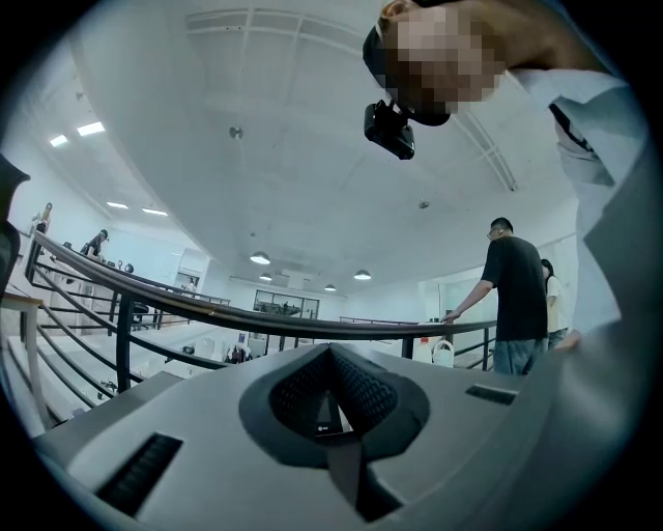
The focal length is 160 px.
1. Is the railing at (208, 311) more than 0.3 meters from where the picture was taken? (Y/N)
Y
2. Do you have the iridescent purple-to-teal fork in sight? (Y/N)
N
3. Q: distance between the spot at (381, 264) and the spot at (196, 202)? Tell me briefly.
They're about 5.66 meters apart.
